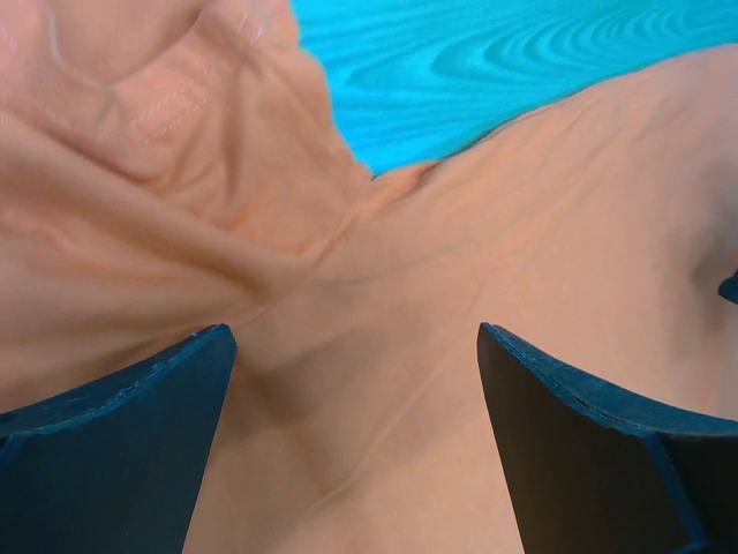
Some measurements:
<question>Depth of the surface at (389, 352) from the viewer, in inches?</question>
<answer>The depth is 7.3 inches.</answer>
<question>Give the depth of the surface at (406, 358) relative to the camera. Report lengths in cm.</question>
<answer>19.0 centimeters from the camera.</answer>
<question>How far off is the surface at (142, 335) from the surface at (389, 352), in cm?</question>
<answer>I get 9.2 centimeters.</answer>
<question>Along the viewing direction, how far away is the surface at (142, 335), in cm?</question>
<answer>I'd estimate 14.0 centimeters.</answer>
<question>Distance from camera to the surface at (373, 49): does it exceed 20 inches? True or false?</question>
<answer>False</answer>
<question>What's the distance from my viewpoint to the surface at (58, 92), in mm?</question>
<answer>About 130 millimeters.</answer>
